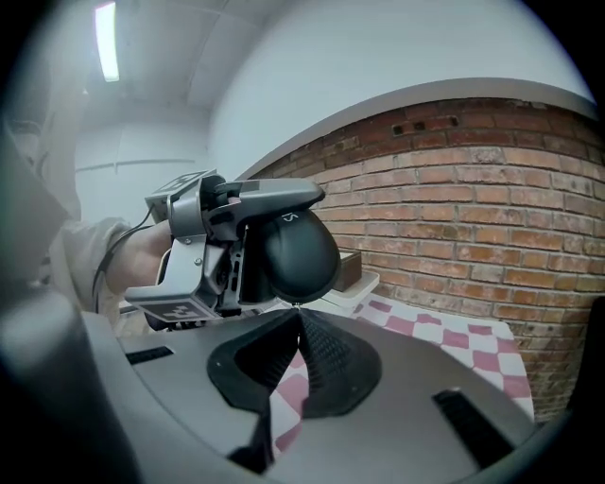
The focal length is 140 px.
Compute the depth of the surface at [335, 142] in camera coordinates. (Unit: centimeters)
54.9 centimeters
Which has the lower depth value, the surface at [407, 207] or the surface at [296, 274]?
the surface at [296, 274]
From where the camera stands, is the surface at [356, 277] or the surface at [330, 269] closer?
the surface at [330, 269]
Can you tell how far the surface at [375, 176] is from the camera? (Unit: centimeters)
46.5 centimeters
How far back from the lens is the surface at [338, 284]? (Unit: centimeters)
40.9 centimeters
